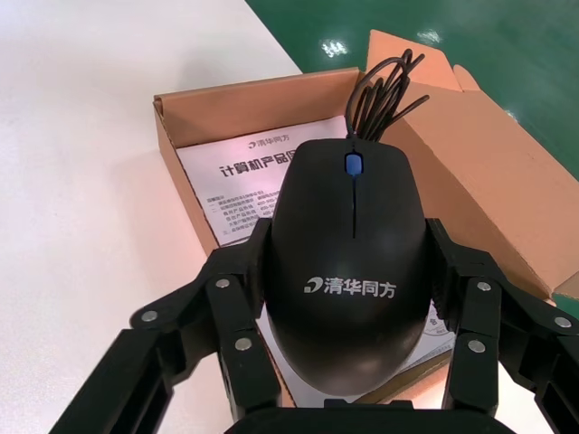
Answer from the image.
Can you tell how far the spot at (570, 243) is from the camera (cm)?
28.1 centimeters
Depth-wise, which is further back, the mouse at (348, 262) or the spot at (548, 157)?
the spot at (548, 157)
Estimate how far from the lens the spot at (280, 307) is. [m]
0.131 meters
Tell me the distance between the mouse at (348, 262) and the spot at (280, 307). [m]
0.028 meters
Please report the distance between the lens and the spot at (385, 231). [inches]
5.0 inches
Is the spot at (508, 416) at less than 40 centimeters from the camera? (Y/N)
Y
